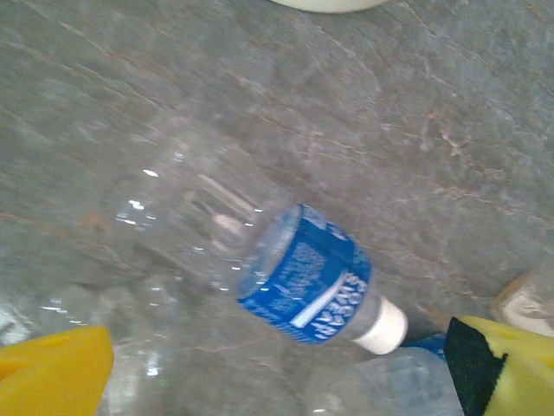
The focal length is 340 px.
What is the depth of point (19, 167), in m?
0.188
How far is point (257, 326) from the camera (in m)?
0.216
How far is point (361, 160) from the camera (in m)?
0.230
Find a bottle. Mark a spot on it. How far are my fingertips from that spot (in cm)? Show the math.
Where the fingertips would meet: at (277, 335), depth ~ 9.4 cm
Bottle: at (201, 207), depth ~ 20.8 cm
Ahead = object depth - fingertip depth = 20.8 - 9.4 = 11.4 cm
Right of the fingertips ~ -4.5 cm
Down from the fingertips ~ -3.5 cm
Total distance = sqrt(ahead**2 + right**2 + down**2) = sqrt(11.4**2 + (-4.5)**2 + (-3.5)**2) = 12.7 cm
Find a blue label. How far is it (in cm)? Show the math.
Location: (312, 294)
Edges: (280, 330), (344, 233)
Size in pixels = sqrt((344 - 280)**2 + (330 - 233)**2) = 116 px
True size ~ 5.8 cm
Depth = focal length * true size / size in pixels = 340 * 5.8 / 116 = 17.0 cm
